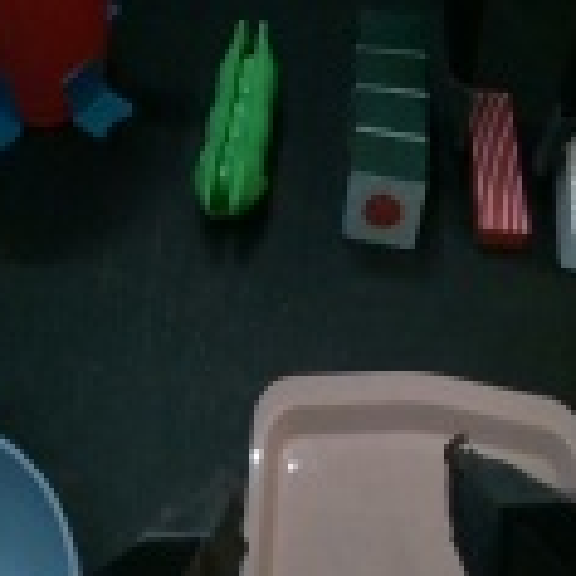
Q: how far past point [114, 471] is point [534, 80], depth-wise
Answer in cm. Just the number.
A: 9.8
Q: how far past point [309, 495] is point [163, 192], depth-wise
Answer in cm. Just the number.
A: 7.1
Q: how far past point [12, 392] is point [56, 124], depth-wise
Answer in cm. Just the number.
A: 6.7
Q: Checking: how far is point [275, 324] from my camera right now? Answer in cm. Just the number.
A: 36.8
